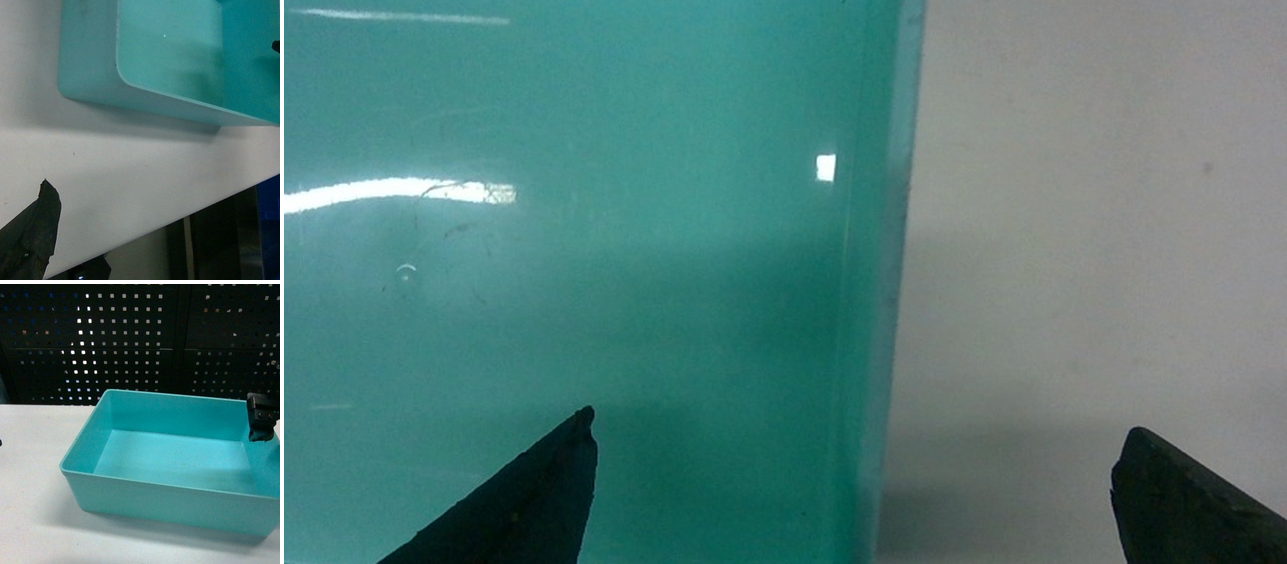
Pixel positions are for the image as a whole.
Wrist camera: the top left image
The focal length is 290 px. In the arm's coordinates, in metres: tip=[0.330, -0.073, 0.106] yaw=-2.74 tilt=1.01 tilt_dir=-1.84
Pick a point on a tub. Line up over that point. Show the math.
Tub: at (179, 36)
Going straight down, the gripper lands at: (12, 197)
Offset right in the picture ≈ 0.202 m
Offset up in the picture ≈ 0.212 m
Picture right, in the arm's axes = (cos(yaw), sin(yaw)) = (cos(-2.74), sin(-2.74)) = (-0.920, -0.391)
Picture up, in the arm's axes = (-sin(yaw), cos(yaw)) = (0.391, -0.920)
Move = offset right × picture right + offset up × picture up = 0.202 × (-0.920, -0.391) + 0.212 × (0.391, -0.920) = (-0.103, -0.274) m
New position = tip + move = (0.330, -0.073) + (-0.103, -0.274) = (0.227, -0.347) m
Length of the move = √((-0.103)² + (-0.274)²) = 0.293 m
Already lined up (within 0.02 m)? 0.293 ≥ 0.02, so no
